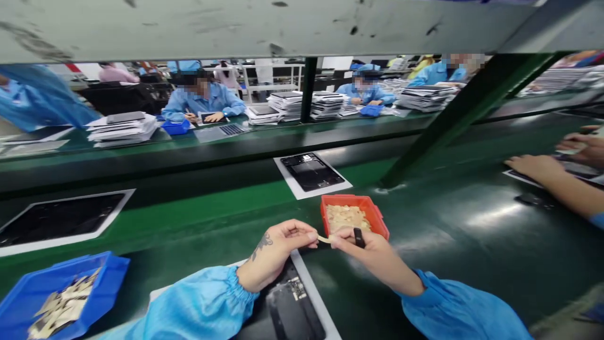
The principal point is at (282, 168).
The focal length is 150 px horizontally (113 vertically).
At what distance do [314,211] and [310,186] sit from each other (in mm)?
119

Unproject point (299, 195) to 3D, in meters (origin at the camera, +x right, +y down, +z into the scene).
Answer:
(0.053, 0.113, 0.478)

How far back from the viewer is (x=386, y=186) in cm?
49.1

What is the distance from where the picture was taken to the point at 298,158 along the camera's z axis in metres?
0.654

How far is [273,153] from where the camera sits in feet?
2.192

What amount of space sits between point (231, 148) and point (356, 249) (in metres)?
1.056

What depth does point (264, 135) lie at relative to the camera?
1.061 metres

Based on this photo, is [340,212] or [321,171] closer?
[340,212]

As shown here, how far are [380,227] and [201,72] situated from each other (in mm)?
1405

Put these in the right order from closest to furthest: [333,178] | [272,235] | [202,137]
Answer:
1. [272,235]
2. [333,178]
3. [202,137]

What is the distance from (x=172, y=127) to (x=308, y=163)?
32.79 inches

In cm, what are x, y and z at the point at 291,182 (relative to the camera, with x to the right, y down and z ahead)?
(2.9, 6.4, 52.6)

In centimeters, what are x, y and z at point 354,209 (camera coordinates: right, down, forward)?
(20.2, 15.1, 42.3)

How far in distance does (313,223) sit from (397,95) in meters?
1.735

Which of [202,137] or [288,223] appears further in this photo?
[202,137]

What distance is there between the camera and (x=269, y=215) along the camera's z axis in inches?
16.28

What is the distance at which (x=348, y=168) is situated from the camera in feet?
1.934

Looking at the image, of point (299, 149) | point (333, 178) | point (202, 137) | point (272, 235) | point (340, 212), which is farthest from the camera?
point (202, 137)

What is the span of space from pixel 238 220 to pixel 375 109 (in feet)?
3.977

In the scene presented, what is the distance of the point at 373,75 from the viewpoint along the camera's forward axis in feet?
4.247

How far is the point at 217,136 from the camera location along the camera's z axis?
836 mm

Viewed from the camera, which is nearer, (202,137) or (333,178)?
(333,178)

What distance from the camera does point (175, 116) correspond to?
106.1 cm
